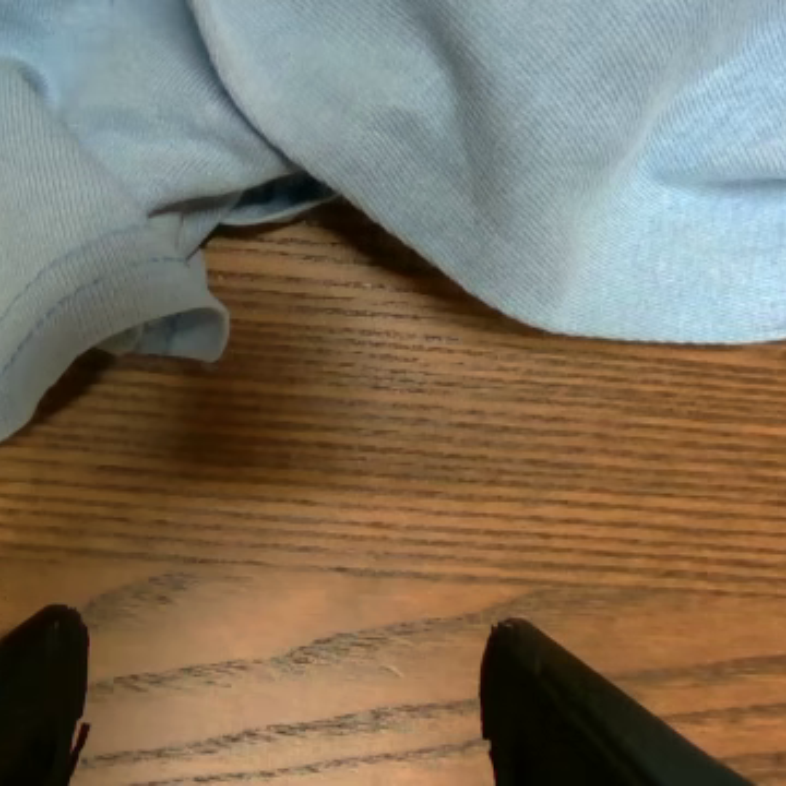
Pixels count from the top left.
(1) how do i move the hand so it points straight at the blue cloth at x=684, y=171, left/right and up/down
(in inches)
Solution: 2.9 right, 2.1 up
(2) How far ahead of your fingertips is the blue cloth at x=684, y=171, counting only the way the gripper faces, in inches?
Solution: 2.5
